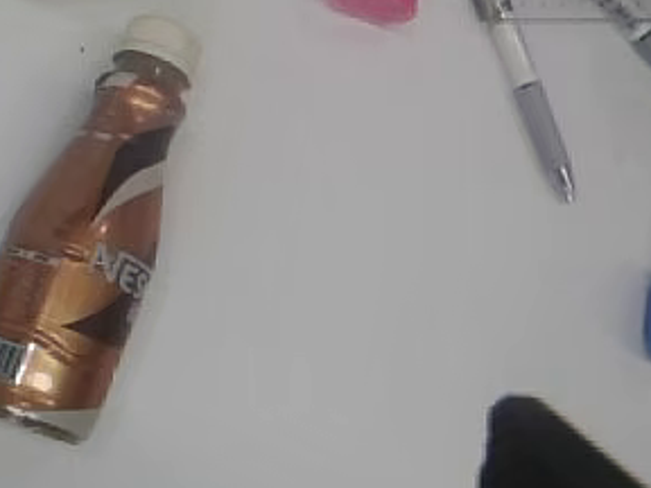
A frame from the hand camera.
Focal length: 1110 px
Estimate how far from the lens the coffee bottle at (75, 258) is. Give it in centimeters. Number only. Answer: 39
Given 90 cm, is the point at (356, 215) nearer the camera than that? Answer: yep
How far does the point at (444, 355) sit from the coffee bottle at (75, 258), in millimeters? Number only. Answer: 174
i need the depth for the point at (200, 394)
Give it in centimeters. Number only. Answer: 46
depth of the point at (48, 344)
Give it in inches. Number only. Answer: 15
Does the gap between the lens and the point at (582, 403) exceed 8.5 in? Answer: yep
